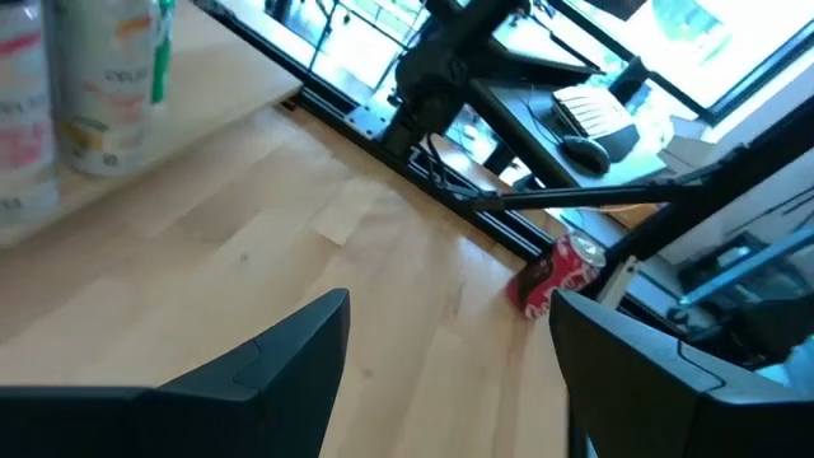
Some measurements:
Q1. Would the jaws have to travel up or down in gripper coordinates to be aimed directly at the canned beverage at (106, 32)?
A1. up

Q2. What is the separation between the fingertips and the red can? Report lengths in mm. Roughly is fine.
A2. 417 mm

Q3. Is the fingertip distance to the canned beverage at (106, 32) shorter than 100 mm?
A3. no

